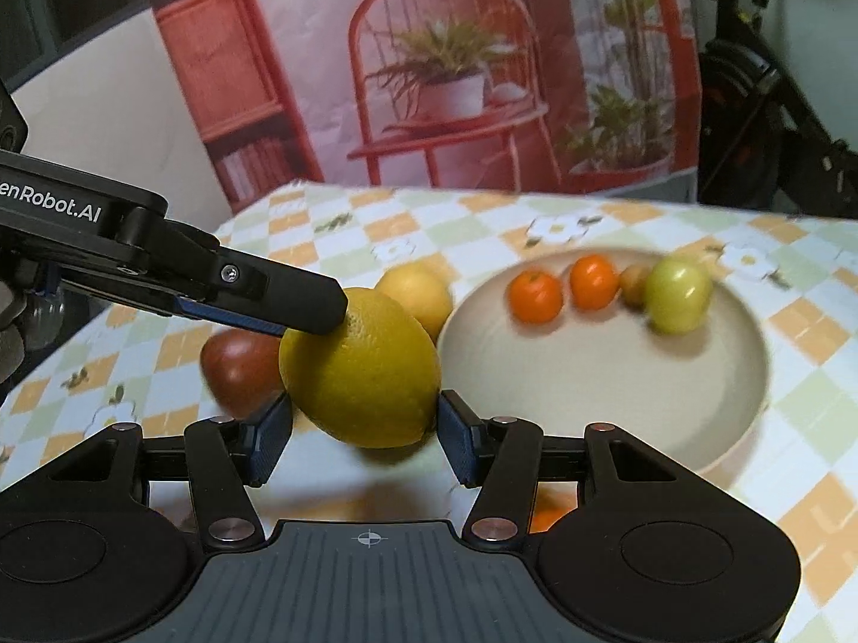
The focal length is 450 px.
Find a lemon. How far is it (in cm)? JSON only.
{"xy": [366, 382], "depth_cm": 12.9}
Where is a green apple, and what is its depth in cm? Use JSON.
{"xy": [678, 290], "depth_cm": 20.6}
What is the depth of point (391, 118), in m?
0.869
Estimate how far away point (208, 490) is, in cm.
6.9
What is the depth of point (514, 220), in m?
0.412
